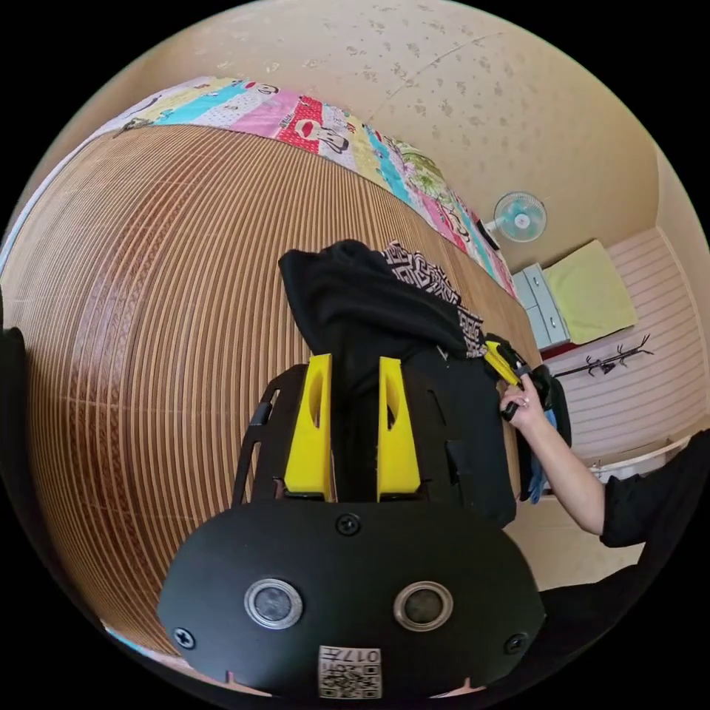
less depth (pixel <396, 217> vs pixel <204, 386>): pixel <204, 386>
which farther pixel <516, 466> or pixel <294, 200>: pixel <516, 466>
pixel <205, 281> or pixel <494, 297> farther away: pixel <494, 297>
pixel <516, 466> → pixel <205, 281> length: 76.0 centimeters
distance between pixel <383, 205> and pixel <494, 297>: 58.4 centimeters
depth of pixel <383, 205>: 38.3 centimeters
spatial distance pixel <204, 386> to pixel <294, 200>: 28.1 centimeters
